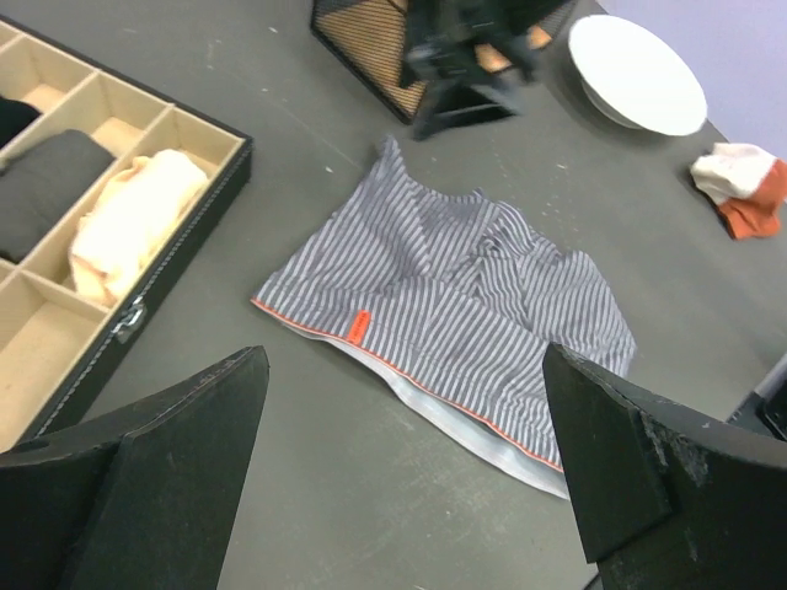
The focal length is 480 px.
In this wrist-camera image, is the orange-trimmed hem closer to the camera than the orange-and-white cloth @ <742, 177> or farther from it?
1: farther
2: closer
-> 2
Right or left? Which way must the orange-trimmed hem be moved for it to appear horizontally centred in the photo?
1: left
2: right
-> 2
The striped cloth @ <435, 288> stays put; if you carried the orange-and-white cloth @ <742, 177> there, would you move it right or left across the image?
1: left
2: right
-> 1
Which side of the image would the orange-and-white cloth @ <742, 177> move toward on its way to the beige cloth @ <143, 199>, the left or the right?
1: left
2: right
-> 1
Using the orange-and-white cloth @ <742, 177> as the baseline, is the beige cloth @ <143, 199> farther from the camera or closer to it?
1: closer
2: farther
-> 1
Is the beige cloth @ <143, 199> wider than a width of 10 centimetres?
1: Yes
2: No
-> 2
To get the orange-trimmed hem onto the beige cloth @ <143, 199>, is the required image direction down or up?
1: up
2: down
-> 1
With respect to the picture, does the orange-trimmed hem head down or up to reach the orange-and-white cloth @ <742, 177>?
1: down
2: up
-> 2
